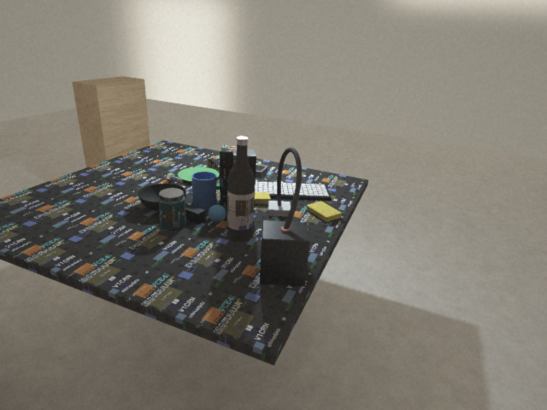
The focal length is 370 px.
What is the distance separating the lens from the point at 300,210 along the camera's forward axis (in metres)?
1.296

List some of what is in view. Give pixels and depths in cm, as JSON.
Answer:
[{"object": "jar", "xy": [172, 208], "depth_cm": 108.3}, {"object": "mug", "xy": [204, 190], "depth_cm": 121.8}, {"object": "block", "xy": [194, 214], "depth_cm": 115.3}, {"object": "bottle", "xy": [240, 196], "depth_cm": 101.8}]

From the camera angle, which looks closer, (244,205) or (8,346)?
(244,205)

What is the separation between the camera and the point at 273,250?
864mm

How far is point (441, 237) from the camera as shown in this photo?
2.695 metres

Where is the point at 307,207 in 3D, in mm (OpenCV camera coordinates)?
(117, 7, 1282)

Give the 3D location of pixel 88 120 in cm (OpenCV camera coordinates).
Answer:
(-122.0, -56.1, 243.7)

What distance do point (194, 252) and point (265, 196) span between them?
0.387m

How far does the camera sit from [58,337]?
1.639 m

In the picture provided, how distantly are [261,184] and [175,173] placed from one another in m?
0.376

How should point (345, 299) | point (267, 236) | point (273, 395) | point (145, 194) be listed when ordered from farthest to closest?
1. point (345, 299)
2. point (273, 395)
3. point (145, 194)
4. point (267, 236)

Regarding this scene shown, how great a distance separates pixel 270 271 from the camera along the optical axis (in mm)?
889

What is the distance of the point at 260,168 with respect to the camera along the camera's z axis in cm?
161.9

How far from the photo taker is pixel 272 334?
0.762 m

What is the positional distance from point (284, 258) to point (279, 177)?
1.226 ft

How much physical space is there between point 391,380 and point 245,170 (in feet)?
3.735

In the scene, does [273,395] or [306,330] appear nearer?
[273,395]

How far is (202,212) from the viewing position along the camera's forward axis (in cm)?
116.0
